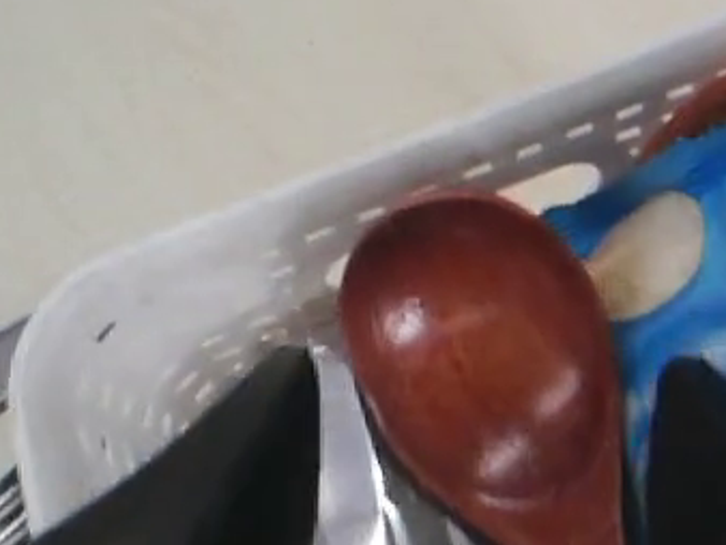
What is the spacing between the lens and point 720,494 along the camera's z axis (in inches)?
3.64

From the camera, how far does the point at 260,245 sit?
0.18 metres

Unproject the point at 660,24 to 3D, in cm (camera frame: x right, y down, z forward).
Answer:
(7.7, -6.4, 26.5)

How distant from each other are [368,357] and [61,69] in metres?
0.17

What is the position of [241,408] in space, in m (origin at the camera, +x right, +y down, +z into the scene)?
(-0.011, 0.013, 0.102)

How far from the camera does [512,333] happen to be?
0.16 meters

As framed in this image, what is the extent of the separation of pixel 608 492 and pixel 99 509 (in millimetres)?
88

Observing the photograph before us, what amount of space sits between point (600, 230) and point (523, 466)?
0.127ft

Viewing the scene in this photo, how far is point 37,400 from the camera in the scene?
16.3cm

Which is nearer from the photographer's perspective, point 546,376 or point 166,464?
point 166,464

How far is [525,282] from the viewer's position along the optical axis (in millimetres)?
158

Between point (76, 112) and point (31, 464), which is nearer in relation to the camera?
point (31, 464)

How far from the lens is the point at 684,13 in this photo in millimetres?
265

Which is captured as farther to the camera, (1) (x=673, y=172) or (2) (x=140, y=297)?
(2) (x=140, y=297)

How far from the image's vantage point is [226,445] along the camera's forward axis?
9.5 cm

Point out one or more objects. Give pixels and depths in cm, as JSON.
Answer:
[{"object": "reddish-brown spoon", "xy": [492, 376], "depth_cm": 15.8}]

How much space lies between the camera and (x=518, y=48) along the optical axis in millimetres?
270
